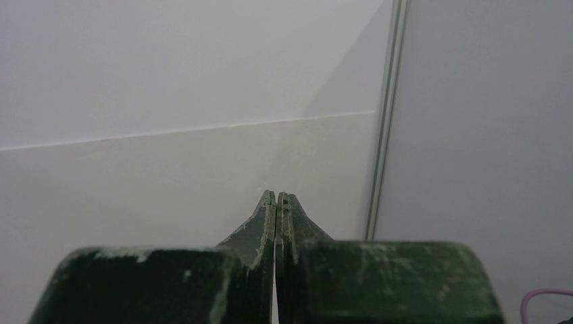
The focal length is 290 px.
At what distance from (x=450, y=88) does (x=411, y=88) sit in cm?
9.6

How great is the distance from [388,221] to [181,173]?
681 mm

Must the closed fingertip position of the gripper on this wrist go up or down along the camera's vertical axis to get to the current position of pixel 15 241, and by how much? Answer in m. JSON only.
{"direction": "down", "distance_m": 0.066}

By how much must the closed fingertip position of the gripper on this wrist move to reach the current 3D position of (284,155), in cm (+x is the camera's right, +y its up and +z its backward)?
(-0.2, 3.3, -43.8)

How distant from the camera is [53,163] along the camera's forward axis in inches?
12.61

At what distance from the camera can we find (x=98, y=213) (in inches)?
14.27

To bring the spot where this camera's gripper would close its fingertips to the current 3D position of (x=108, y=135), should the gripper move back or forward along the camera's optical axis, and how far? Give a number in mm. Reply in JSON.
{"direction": "forward", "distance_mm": 204}

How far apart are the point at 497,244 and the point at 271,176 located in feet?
1.931

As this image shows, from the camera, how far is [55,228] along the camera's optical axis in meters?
0.334

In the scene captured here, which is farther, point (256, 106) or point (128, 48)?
point (256, 106)

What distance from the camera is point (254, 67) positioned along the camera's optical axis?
49.0 cm

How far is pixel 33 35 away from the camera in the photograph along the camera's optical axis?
286 millimetres

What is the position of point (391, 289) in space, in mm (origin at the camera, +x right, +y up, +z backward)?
(11, -14, -31)

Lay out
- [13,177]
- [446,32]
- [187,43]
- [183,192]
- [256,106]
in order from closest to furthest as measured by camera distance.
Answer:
1. [13,177]
2. [187,43]
3. [183,192]
4. [256,106]
5. [446,32]

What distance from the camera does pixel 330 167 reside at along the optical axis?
0.716 meters

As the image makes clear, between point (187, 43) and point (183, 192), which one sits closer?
point (187, 43)

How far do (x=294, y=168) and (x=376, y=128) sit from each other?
348mm

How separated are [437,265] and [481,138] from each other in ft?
2.648

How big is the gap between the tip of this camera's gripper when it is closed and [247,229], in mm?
54

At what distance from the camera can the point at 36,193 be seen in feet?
1.032

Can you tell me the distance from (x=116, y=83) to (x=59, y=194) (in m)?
0.144

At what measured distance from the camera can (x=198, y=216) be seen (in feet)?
1.541

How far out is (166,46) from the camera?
38.1 cm

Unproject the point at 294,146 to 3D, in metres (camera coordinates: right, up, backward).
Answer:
(0.017, 0.033, -0.606)

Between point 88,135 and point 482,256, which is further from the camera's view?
point 482,256

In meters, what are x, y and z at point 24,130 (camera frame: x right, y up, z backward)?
(-0.270, 0.033, -0.297)

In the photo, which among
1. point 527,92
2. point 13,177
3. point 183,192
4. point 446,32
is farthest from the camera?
point 446,32
